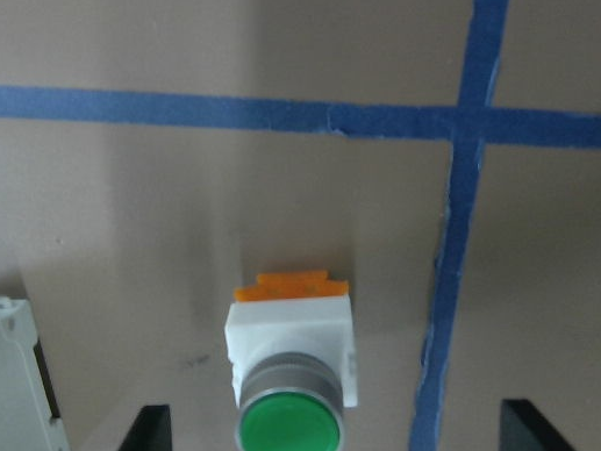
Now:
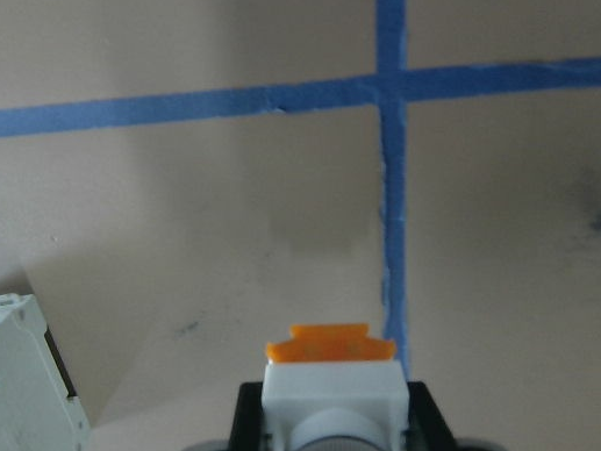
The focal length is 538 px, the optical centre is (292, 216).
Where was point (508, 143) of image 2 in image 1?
[592, 204]
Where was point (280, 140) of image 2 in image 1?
[335, 166]
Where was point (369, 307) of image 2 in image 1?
[403, 364]
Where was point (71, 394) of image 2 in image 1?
[54, 416]
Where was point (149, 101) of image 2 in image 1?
[193, 103]
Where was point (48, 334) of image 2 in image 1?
[38, 346]
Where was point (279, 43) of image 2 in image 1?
[353, 57]
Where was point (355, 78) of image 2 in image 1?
[432, 108]
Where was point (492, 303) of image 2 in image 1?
[541, 377]
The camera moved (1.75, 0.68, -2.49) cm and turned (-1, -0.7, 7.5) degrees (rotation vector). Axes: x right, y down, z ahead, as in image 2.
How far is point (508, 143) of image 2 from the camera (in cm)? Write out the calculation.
In image 1: (592, 204)
Lens distortion: small
Without the rotation = (592, 204) rotated by (1, 0.7, -7.5) degrees = (596, 155)
Parallax in x = 596 - 508 = 88 px
Pixels from centre = 596 - 292 = 304 px
Depth = (focal length · move right - pixels from centre · move ahead) / parallax = (538 · 1.75 - 304 · (-2.49)) / 88 = (941.5 - (-756.96)) / 88 = 1698.46 / 88 = 19.3 cm
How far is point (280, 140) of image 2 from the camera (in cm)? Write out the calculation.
In image 1: (335, 166)
Lens distortion: small
Without the rotation = (335, 166) rotated by (1, 0.7, -7.5) degrees = (334, 151)
Parallax in x = 334 - 280 = 54 px
Pixels from centre = 334 - 292 = 42 px
Depth = (focal length · move right - pixels from centre · move ahead) / parallax = (538 · 1.75 - 42 · (-2.49)) / 54 = (941.5 - (-104.58)) / 54 = 1046.08 / 54 = 19.4 cm
